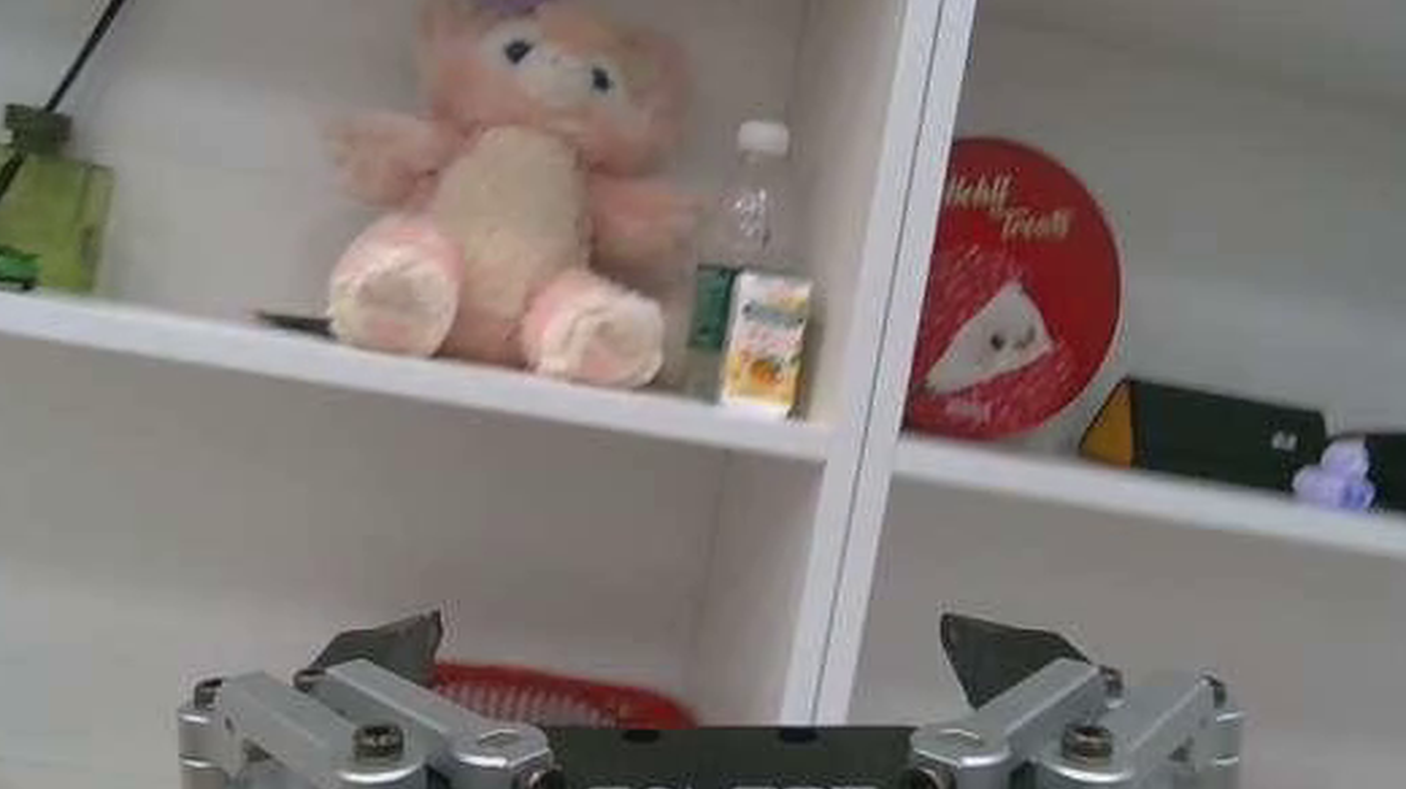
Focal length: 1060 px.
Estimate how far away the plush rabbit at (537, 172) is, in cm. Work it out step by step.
Physical span ≈ 22.1 cm
Edges: (333, 140), (683, 195)
Span in the image = √((683 - 333)² + (195 - 140)²) = 354 px
Depth = focal length × physical span / span in the image = 1060 × 22.1 / 354 = 66.2 cm
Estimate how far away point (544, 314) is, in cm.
61.2
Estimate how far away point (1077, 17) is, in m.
0.77
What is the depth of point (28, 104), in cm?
72.5
